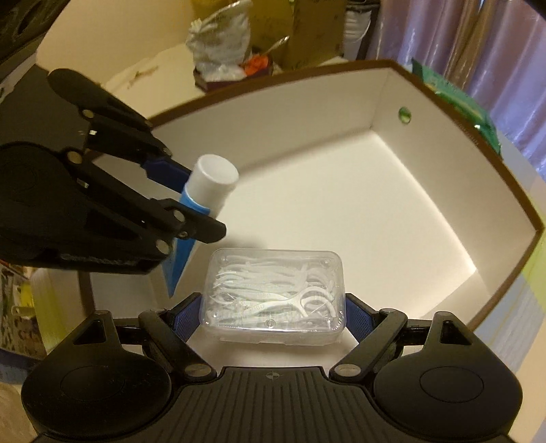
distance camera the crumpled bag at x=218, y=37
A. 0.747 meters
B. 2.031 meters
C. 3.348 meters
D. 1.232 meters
A
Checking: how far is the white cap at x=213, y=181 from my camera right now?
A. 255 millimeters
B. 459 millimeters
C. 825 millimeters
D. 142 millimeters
D
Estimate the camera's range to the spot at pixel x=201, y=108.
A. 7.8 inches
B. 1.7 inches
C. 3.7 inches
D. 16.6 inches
A
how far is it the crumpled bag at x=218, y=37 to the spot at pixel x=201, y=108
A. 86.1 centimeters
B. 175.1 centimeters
A
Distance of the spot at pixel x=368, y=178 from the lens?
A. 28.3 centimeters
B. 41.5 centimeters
A
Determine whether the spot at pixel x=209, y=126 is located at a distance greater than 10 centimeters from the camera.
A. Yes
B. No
A
